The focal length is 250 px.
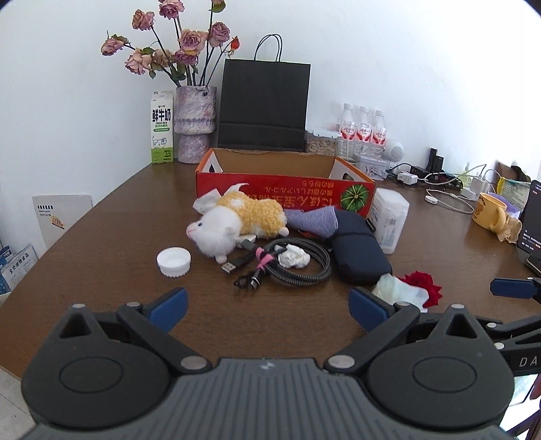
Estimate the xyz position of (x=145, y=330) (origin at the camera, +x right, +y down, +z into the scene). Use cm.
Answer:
(-4.1, 3.4, 7.1)

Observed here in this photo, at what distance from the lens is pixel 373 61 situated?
693mm

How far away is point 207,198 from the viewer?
382mm

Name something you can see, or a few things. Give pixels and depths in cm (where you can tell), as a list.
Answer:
- flower vase (196, 123): 66.7 cm
- red cardboard box (284, 194): 43.3 cm
- yellow-white plush toy (236, 223): 31.7 cm
- white bottle cap (173, 261): 27.6 cm
- red rose (422, 286)
- crumpled tissue (293, 256): 30.3 cm

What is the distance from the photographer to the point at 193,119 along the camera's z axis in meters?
0.659

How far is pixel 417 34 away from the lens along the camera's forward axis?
2.051 ft

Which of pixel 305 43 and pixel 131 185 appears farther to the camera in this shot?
pixel 305 43

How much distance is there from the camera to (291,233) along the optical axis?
0.391 m

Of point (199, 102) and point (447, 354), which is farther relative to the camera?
point (199, 102)

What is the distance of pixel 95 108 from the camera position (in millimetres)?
707

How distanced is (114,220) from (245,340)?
0.323m

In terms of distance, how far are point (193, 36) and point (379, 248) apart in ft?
2.029

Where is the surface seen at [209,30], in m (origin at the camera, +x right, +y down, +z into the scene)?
(-0.151, -0.501, 0.489)

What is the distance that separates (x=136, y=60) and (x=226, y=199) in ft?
1.607

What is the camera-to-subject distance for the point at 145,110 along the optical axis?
0.738m

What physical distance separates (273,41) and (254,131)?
0.331 meters

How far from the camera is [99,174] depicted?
825 mm

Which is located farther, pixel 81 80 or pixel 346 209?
pixel 81 80
